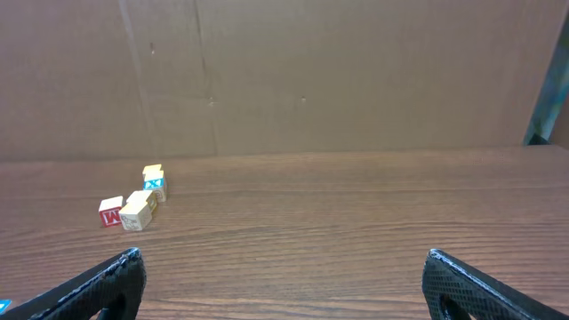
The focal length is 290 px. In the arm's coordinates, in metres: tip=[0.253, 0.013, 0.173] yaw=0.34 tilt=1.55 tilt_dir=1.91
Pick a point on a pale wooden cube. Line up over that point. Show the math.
Pale wooden cube: at (135, 213)
Going straight down, the gripper lands: below the picture
Error right in the picture ≈ -0.215 m
Error up in the picture ≈ 0.259 m
Picture right, in the arm's axes = (cos(yaw), sin(yaw)) = (cos(0.34), sin(0.34)) = (0.943, 0.333)
Picture up, in the arm's axes = (-sin(yaw), cos(yaw)) = (-0.333, 0.943)
Move = error right × picture right + error up × picture up = -0.215 × (0.943, 0.333) + 0.259 × (-0.333, 0.943) = (-0.289, 0.173) m
New position = tip + move = (0.253, 0.013) + (-0.289, 0.173) = (-0.036, 0.186) m
Distance to move = √((-0.289)² + 0.173²) = 0.337 m
Lined up before the move (within 0.02 m)? 0.337 ≥ 0.02, so no
